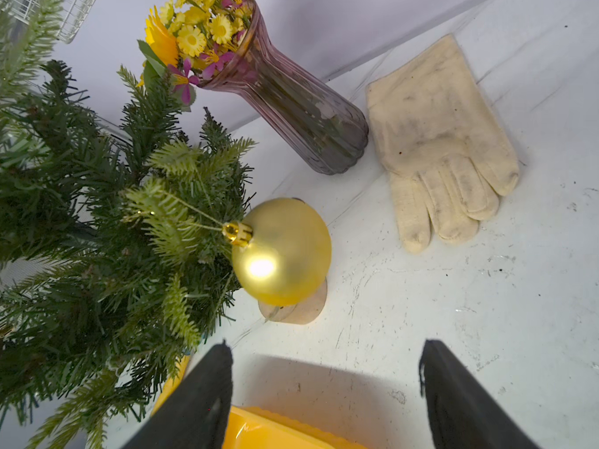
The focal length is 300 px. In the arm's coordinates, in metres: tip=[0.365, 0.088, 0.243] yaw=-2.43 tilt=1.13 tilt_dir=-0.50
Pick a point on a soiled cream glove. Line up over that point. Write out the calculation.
Soiled cream glove: pixel (448, 155)
Spot straight below the gripper: (486, 375)
Offset right in the image ~ 0.015 m, ignoring height (the point only appears left of the landing spot because of the viewpoint)
Offset up in the image ~ 0.196 m
Image right, in the arm's axes = (cos(yaw), sin(yaw)) = (cos(-2.43), sin(-2.43)) = (-0.757, -0.653)
Image up, in the arm's axes = (-sin(yaw), cos(yaw)) = (0.653, -0.757)
Move = offset right * image right + offset up * image up = 0.015 * (-0.757, -0.653) + 0.196 * (0.653, -0.757) = (0.117, -0.158) m
Target = tip + move = (0.365, 0.088) + (0.117, -0.158) = (0.482, -0.070) m
Distance to move = sqrt(0.117**2 + (-0.158)**2) = 0.197 m
Lined up to begin with (within 0.02 m)? 0.197 >= 0.02, so no
